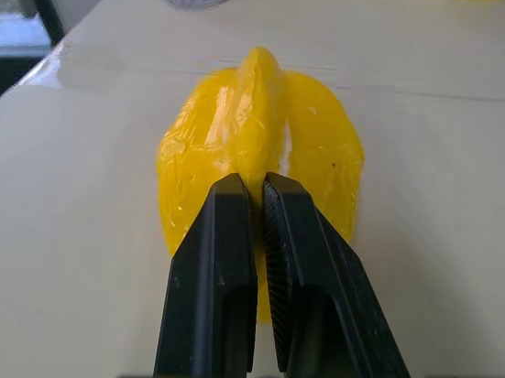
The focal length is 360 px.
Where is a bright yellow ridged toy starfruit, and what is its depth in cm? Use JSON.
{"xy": [254, 119], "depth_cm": 10.1}
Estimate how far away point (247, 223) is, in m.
0.072
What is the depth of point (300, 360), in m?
0.066
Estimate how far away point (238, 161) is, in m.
0.099
